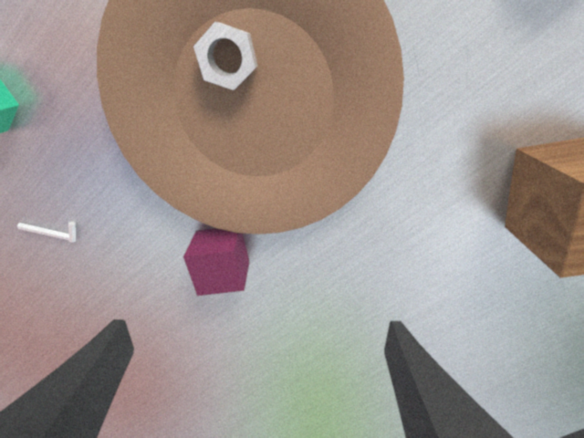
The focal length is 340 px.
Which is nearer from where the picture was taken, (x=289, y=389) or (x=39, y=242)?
(x=39, y=242)

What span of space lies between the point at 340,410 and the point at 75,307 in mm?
249

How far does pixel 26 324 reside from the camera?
267mm

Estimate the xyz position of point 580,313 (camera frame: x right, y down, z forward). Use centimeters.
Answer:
(22.3, 7.3, 26.1)

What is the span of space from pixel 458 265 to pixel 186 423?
0.961ft

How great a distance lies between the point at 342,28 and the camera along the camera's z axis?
0.524 feet

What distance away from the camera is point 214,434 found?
1.119 ft

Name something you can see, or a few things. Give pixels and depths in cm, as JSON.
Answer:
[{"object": "nut", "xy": [208, 59], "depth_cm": 16.1}, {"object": "hex key", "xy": [51, 233], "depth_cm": 22.3}, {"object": "block", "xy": [217, 261], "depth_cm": 20.0}, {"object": "plate", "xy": [264, 127], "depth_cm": 18.8}]

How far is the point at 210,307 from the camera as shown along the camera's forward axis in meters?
0.258

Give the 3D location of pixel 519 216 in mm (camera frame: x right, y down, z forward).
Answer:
(138, -1, 204)

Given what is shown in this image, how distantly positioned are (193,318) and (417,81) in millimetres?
224

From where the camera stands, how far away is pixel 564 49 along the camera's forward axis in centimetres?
17.3

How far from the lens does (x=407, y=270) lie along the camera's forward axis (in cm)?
24.1

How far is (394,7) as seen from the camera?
0.165 metres

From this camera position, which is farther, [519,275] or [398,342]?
[519,275]

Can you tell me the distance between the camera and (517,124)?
0.628 ft

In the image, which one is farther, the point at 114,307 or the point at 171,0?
the point at 114,307

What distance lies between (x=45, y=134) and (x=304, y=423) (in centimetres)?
32.4
